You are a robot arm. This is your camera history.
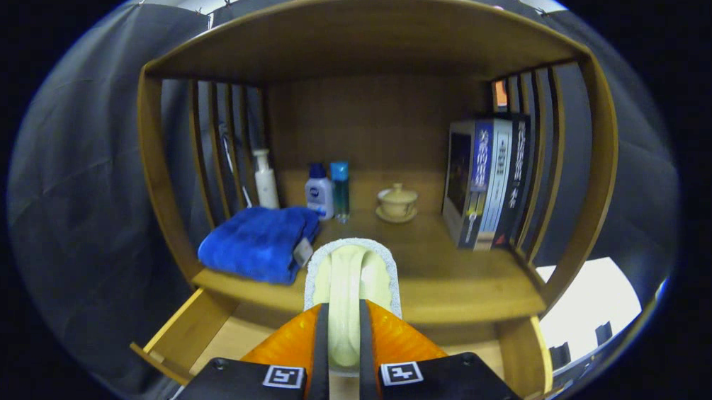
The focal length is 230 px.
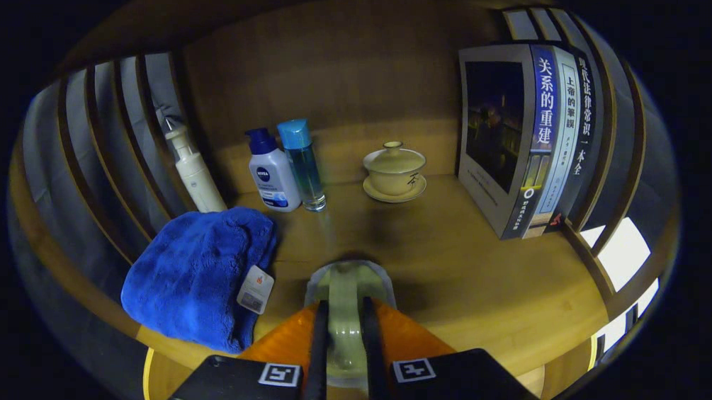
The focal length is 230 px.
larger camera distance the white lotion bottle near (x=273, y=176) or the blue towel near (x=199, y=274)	The white lotion bottle.
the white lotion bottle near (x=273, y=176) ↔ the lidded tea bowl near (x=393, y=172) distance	15.5 cm.
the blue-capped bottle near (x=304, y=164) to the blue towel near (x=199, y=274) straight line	18.8 cm.
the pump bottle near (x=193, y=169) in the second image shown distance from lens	26.8 cm.
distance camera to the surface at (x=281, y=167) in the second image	28.2 cm.
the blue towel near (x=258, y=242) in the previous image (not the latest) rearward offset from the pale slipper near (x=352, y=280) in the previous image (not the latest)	17.6 cm.
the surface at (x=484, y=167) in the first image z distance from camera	31.9 cm.
